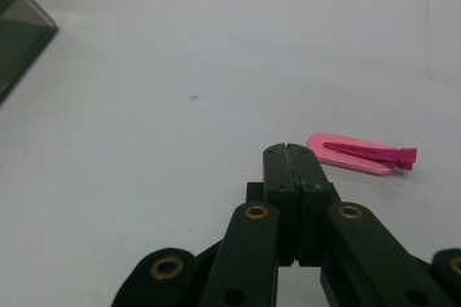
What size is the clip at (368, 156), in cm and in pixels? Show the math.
Real span ≈ 5.1 cm
Edges: (308, 146), (412, 164)
Apparent span = √((412 - 308)² + (164 - 146)²) = 106 px
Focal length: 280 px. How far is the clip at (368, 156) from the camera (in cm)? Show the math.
Depth = focal length × real span / apparent span = 280 × 5.1 / 106 = 13.5 cm
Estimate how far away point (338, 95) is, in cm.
16.3
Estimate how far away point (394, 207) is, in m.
0.134
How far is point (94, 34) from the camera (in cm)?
21.7
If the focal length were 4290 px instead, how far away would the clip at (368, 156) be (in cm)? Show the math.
Depth = focal length × real span / apparent span = 4290 × 5.1 / 106 = 206.4 cm
